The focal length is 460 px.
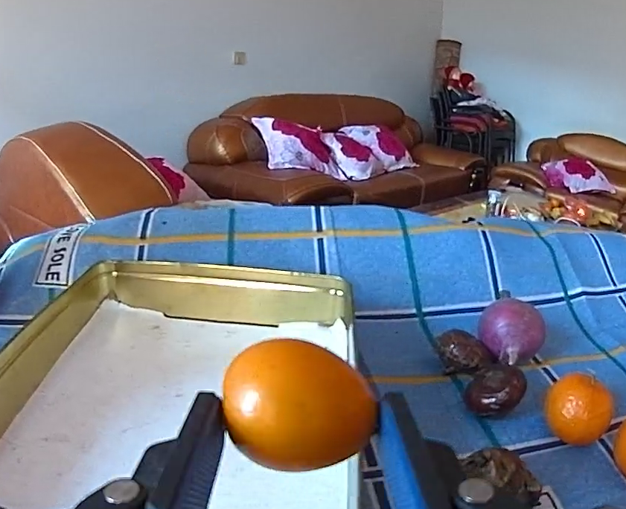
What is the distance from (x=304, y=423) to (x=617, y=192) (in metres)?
3.677

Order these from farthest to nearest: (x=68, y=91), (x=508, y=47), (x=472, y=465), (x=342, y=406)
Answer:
(x=508, y=47) → (x=68, y=91) → (x=472, y=465) → (x=342, y=406)

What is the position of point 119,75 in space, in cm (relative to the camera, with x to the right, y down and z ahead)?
(-105.6, -101.1, 222.4)

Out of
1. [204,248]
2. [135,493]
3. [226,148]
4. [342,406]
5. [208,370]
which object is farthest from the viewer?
[226,148]

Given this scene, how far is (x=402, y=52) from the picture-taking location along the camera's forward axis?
12.634ft

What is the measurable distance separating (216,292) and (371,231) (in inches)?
5.95

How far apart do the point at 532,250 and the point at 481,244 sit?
6.1cm

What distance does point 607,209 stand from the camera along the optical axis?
2.680 meters

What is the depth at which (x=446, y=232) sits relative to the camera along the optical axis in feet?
1.322

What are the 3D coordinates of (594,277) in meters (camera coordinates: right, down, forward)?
(0.289, 0.019, 0.403)

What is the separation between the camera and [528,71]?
3.721 metres

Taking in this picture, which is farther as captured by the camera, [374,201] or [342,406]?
[374,201]

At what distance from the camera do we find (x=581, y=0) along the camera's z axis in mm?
3179

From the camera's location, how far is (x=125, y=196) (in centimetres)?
112.1

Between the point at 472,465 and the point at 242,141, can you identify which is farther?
the point at 242,141

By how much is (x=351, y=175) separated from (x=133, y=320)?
7.631 ft

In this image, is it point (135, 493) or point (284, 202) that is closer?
point (135, 493)

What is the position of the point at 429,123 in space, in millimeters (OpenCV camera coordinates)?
(1156, -1304, 4286)

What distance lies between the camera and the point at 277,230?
15.67 inches

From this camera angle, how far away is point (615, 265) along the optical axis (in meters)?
0.416

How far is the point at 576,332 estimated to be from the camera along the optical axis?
355 millimetres

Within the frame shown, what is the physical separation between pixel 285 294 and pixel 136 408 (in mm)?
135

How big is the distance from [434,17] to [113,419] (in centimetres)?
476.5
